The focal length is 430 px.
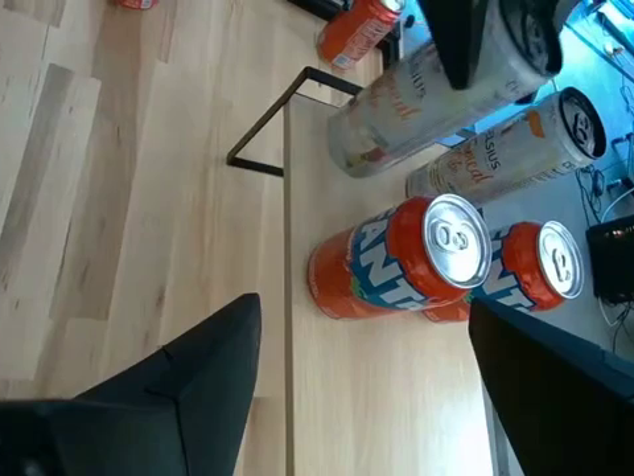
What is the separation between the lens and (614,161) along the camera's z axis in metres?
3.118

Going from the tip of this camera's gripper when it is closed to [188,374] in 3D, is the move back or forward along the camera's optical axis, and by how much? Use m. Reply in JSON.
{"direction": "back", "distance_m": 0.043}

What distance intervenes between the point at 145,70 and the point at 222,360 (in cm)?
45.8

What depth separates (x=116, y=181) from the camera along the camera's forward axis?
1.348ft

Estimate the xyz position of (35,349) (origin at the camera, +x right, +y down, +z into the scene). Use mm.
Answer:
(-222, 88, 345)

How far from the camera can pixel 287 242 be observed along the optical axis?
32.5 cm

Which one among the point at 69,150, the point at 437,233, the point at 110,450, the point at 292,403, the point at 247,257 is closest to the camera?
the point at 110,450

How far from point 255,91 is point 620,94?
159.50 inches

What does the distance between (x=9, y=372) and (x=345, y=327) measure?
258mm

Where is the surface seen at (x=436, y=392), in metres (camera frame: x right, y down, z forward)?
(0.101, 0.129, 0.356)

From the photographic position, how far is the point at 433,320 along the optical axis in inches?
14.21

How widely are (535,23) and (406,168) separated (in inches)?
7.42

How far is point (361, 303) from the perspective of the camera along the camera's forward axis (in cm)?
27.1

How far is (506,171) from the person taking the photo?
312 mm

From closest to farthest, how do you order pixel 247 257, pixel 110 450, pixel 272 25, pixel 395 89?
pixel 110 450 < pixel 395 89 < pixel 247 257 < pixel 272 25

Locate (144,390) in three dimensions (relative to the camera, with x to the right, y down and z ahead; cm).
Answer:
(-2.4, 2.2, 6.2)

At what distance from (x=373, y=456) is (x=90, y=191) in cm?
33.0

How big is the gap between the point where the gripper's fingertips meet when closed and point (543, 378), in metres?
0.043

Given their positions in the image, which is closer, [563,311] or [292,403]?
[292,403]

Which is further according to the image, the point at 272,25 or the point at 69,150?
the point at 272,25

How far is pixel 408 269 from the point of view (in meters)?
0.225

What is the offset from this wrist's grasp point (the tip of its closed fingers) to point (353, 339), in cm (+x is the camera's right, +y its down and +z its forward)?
(1.3, 5.9, 21.8)

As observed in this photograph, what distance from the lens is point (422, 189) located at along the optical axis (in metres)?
0.380

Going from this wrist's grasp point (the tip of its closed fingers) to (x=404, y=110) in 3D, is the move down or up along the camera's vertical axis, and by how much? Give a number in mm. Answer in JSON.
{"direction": "up", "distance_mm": 98}

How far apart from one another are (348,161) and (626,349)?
2950 millimetres

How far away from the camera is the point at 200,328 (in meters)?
0.085

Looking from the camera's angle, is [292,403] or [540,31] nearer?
[540,31]
